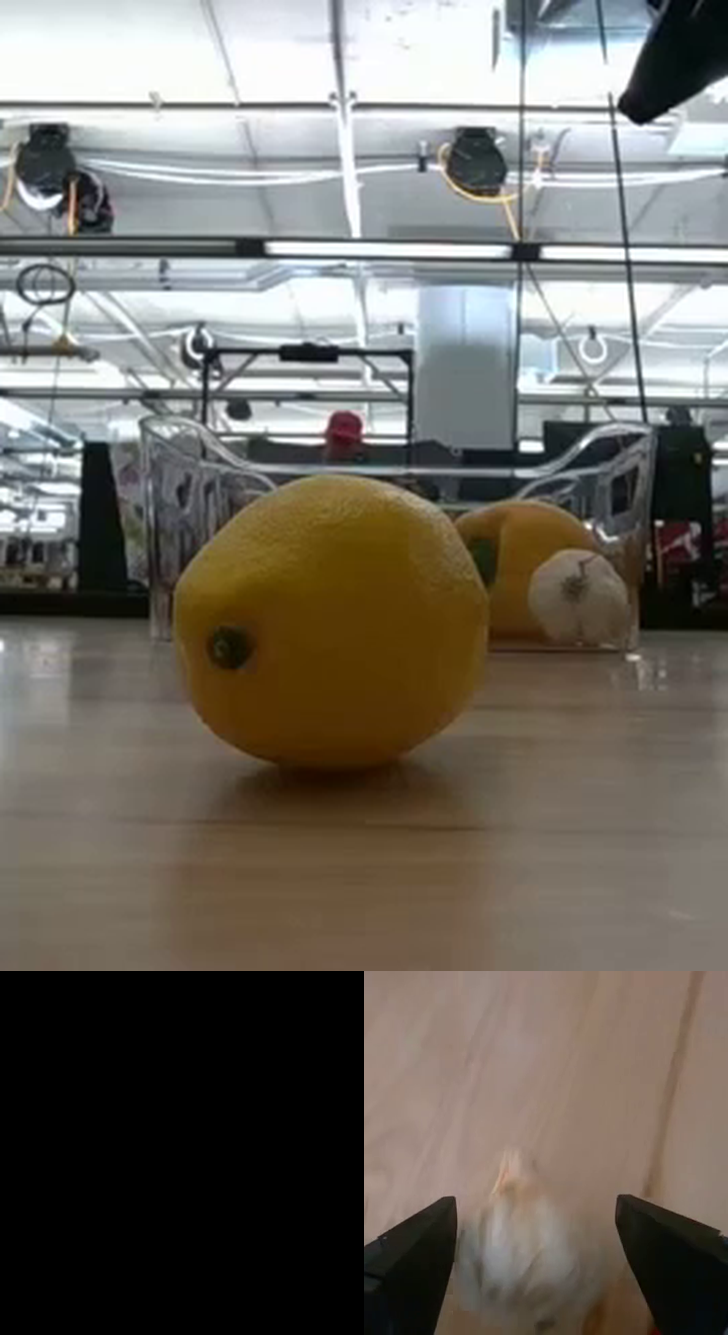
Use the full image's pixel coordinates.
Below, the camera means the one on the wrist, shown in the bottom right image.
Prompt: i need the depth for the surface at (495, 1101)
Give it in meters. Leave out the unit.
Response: 0.147

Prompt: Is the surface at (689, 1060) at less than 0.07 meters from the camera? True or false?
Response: false

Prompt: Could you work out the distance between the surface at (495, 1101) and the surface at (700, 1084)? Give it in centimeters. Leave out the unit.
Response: 10.0

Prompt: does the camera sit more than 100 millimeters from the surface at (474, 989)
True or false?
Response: true

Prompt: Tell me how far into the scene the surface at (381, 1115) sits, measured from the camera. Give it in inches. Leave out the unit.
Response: 5.3

